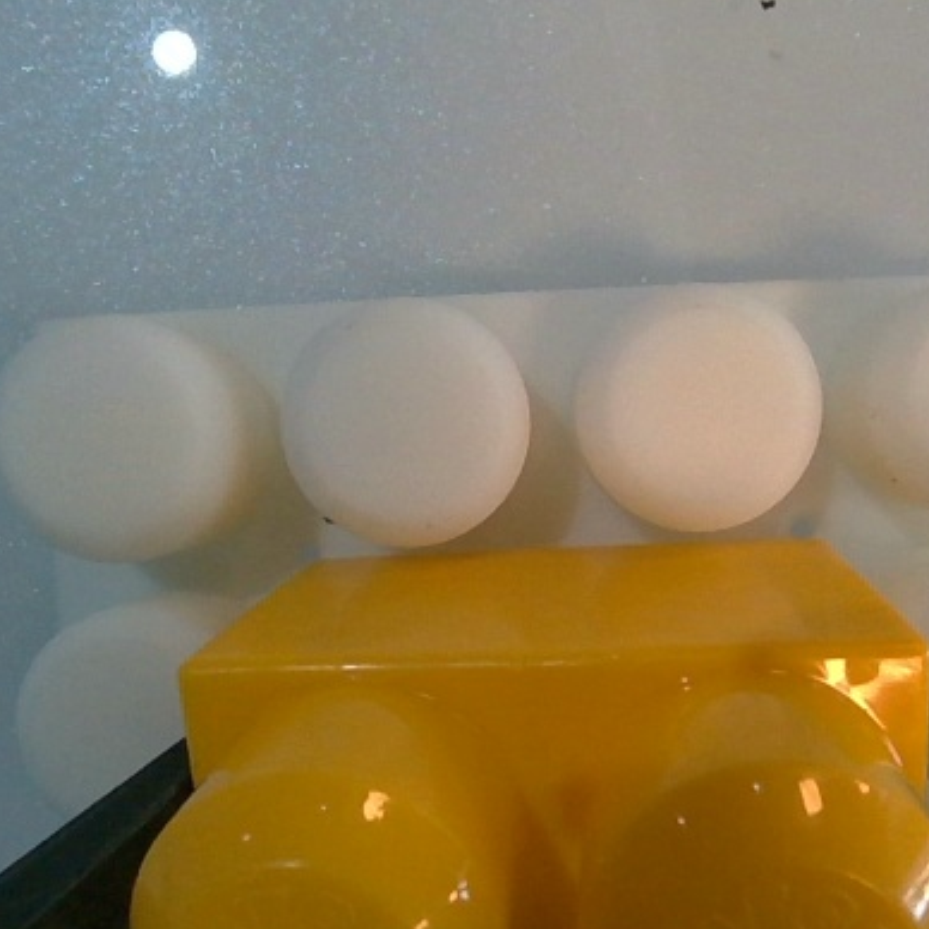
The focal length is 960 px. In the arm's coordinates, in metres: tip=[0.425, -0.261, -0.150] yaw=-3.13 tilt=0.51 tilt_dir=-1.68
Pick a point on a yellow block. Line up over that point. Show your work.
Yellow block: pixel (551, 753)
Going straight down, the gripper lands at: (645, 747)
Offset right in the picture ≈ -0.013 m
Offset up in the picture ≈ 0.005 m
Picture right, in the arm's axes = (cos(yaw), sin(yaw)) = (cos(-3.13), sin(-3.13)) = (-1.000, -0.012)
Picture up, in the arm's axes = (-sin(yaw), cos(yaw)) = (0.012, -1.000)
Move = offset right · picture right + offset up · picture up = -0.013 · (-1.000, -0.012) + 0.005 · (0.012, -1.000) = (0.013, -0.005) m
Goal = tip + move = (0.425, -0.261) + (0.013, -0.005) = (0.438, -0.266) m
Distance to move = √(0.013² + (-0.005)²) = 0.014 m
Lined up already (within 0.02 m)? 0.014 < 0.02, so yes
